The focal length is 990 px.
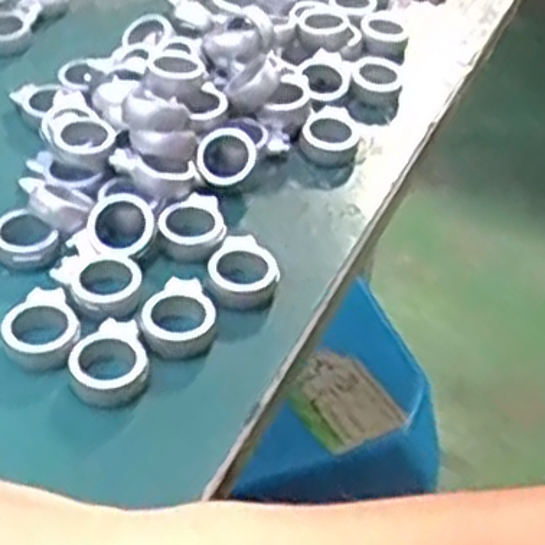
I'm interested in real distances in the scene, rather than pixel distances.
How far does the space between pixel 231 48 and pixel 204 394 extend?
18.5 cm

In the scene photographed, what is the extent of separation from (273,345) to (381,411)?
1.037 feet

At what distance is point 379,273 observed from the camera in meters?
1.384

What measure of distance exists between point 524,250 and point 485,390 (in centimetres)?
25.2

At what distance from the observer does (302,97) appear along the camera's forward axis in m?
0.433

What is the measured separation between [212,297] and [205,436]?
0.177 feet

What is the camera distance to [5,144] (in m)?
0.425

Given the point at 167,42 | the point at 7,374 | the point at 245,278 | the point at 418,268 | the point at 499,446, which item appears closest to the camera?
the point at 7,374

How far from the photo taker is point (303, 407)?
0.646 meters

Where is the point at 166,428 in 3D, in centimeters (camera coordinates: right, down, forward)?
(-3.5, 5.2, 32.9)

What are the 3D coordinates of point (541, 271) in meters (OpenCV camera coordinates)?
(0.387, -0.001, 1.428)

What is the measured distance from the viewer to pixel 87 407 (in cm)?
32.8

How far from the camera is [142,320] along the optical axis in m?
0.344

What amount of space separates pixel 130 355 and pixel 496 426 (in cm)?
101.0

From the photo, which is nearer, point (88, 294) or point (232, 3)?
point (88, 294)

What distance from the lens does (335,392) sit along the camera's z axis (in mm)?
656

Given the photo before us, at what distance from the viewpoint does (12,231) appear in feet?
1.227

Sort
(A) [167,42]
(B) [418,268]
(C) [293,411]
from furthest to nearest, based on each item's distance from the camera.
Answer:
(B) [418,268] > (C) [293,411] > (A) [167,42]

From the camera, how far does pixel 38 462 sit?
1.035 ft

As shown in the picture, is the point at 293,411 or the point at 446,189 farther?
the point at 446,189

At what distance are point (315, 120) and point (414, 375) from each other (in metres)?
0.290

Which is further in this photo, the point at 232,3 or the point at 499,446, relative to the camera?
the point at 499,446

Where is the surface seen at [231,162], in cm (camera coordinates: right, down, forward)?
(-1.8, -4.7, 42.0)
